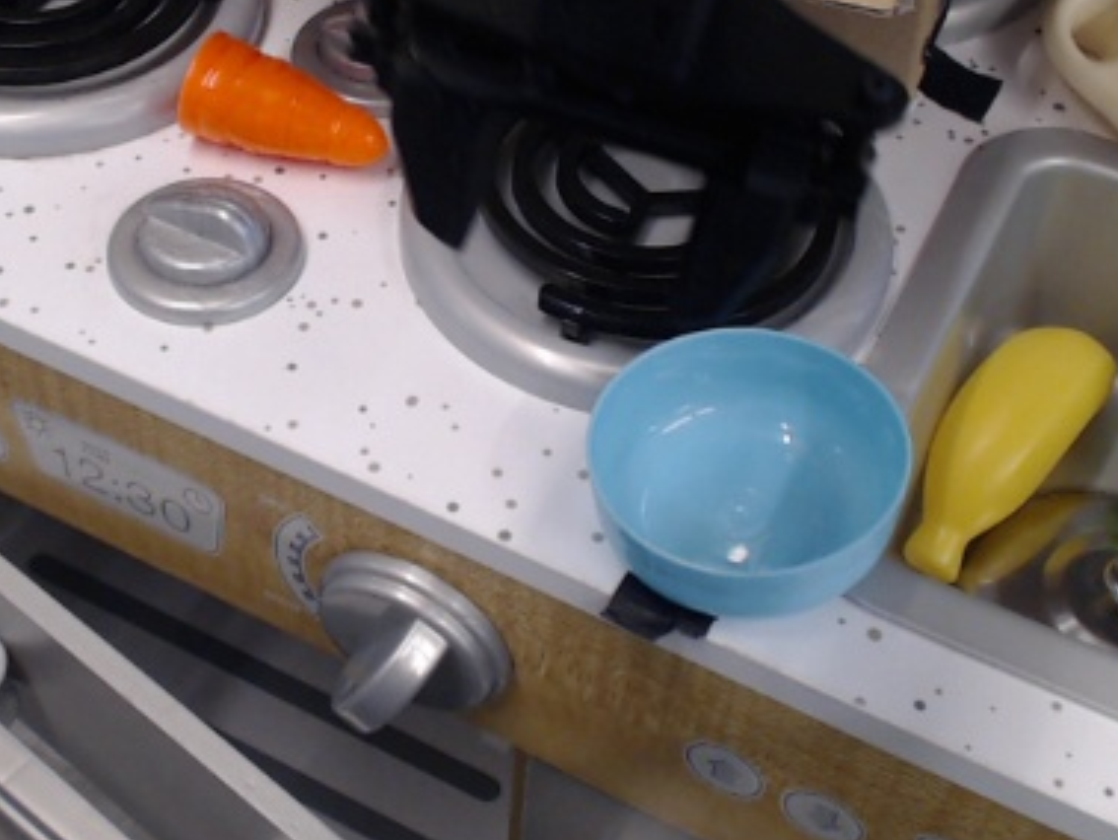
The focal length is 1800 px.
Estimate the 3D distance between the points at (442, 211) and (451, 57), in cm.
3.7
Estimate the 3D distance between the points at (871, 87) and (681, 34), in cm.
3.7
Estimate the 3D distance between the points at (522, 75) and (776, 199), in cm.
5.2
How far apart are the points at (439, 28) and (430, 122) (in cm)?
1.8
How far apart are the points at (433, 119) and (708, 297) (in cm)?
6.5
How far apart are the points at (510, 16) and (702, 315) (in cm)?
7.8
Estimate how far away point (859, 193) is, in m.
0.326
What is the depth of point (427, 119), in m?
0.336
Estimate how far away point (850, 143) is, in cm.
32.0
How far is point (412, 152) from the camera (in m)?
0.346
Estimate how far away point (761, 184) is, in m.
0.319
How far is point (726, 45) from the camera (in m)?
0.316
